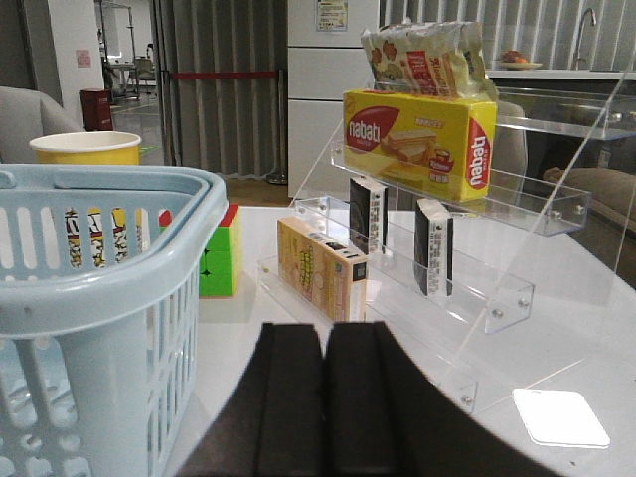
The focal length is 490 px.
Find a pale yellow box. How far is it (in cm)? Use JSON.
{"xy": [424, 143], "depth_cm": 48.7}
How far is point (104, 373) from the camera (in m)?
0.235
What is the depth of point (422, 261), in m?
0.439
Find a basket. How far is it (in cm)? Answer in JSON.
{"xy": [97, 333], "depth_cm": 22.1}
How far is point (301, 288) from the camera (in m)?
0.572
